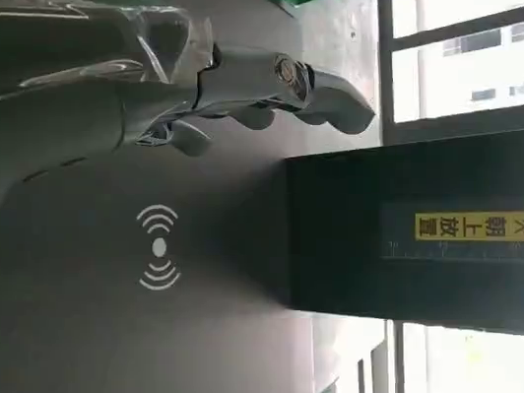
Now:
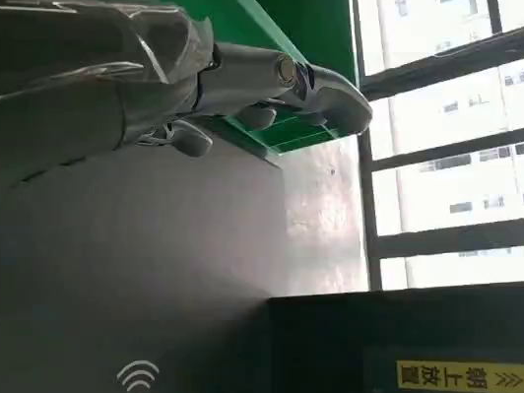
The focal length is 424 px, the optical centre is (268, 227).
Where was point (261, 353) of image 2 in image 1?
[278, 213]
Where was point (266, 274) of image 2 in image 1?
[282, 135]
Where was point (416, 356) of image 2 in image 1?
[434, 208]
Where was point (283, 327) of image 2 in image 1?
[299, 187]
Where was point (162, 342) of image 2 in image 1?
[179, 189]
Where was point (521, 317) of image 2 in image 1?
out of view
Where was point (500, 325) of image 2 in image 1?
out of view
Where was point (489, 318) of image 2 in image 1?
[515, 166]
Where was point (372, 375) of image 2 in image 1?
[389, 229]
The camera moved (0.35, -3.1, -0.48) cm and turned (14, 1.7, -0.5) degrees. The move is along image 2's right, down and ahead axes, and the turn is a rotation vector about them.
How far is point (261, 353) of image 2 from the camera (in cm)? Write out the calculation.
Match in image 1: (278, 213)
Lens distortion: small
With the camera's turn undone = (278, 213) rotated by (-14, -1.7, 0.5) degrees = (265, 318)
Shift in y = 318 - 353 = -35 px
Pixels from centre = 318 - 227 = 91 px
Depth = (focal length * move down - pixels from centre * move ahead) / shift = (424 * (-3.1) - 91 * (-0.48)) / (-35) = (-1314.4 - (-43.68)) / (-35) = -1270.72 / (-35) = 36.3 cm
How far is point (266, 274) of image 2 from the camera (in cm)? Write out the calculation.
Match in image 1: (282, 135)
Lens distortion: small
With the camera's turn undone = (282, 135) rotated by (-14, -1.7, 0.5) degrees = (270, 240)
Shift in y = 240 - 274 = -34 px
Pixels from centre = 240 - 227 = 13 px
Depth = (focal length * move down - pixels from centre * move ahead) / shift = (424 * (-3.1) - 13 * (-0.48)) / (-34) = (-1314.4 - (-6.24)) / (-34) = -1308.16 / (-34) = 38.5 cm
